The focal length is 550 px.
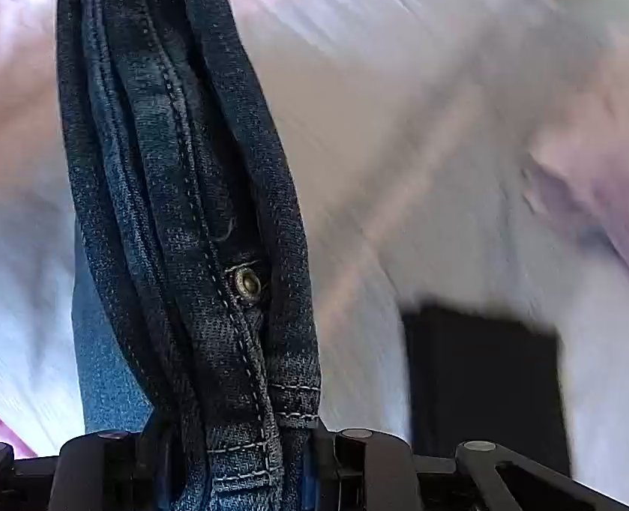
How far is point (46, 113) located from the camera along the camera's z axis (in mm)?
383

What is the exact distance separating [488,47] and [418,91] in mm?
284

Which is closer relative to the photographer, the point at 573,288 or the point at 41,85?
the point at 41,85

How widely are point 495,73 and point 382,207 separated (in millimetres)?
442

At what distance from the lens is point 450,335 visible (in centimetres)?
54.9

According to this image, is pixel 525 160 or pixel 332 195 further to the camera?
pixel 525 160

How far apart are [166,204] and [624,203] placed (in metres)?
0.814

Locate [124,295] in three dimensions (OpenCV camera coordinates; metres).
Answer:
(-0.038, 0.008, 0.108)

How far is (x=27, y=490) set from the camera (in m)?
0.076

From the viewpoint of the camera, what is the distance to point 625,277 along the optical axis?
2.496ft

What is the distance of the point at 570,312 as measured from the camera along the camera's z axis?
68.2cm

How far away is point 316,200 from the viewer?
1.708 feet

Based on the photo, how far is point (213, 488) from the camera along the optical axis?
104 mm

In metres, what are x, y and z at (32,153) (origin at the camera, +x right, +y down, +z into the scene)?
(-0.203, -0.077, 0.367)

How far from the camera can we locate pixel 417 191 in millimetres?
617

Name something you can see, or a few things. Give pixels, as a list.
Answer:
- metal button [246,282]

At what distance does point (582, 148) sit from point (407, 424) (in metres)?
0.553

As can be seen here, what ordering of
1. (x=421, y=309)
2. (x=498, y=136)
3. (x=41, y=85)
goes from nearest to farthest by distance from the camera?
(x=41, y=85) → (x=421, y=309) → (x=498, y=136)
